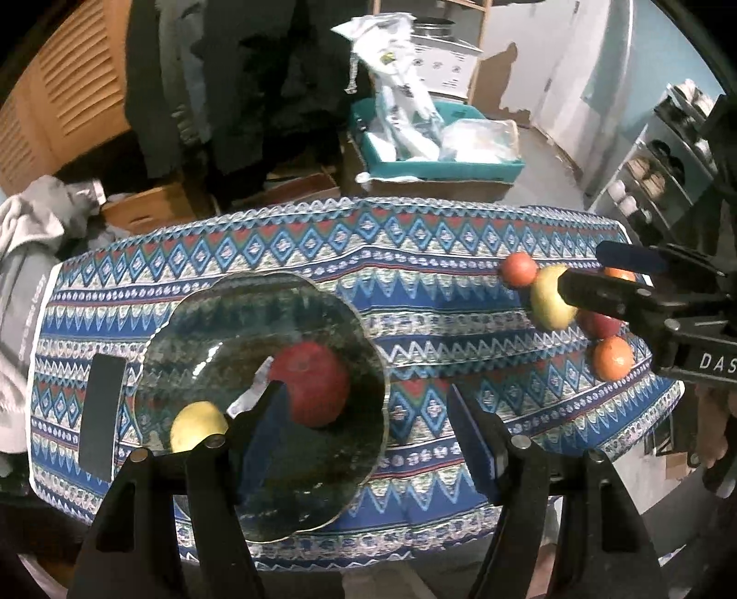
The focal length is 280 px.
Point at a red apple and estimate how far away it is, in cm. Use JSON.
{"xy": [309, 387], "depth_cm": 20.1}
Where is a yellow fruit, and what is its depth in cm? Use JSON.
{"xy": [198, 426], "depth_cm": 18.3}
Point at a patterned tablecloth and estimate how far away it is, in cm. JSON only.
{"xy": [415, 277], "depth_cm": 30.3}
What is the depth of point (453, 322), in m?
0.292
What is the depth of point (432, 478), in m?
0.206
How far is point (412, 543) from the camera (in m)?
0.180
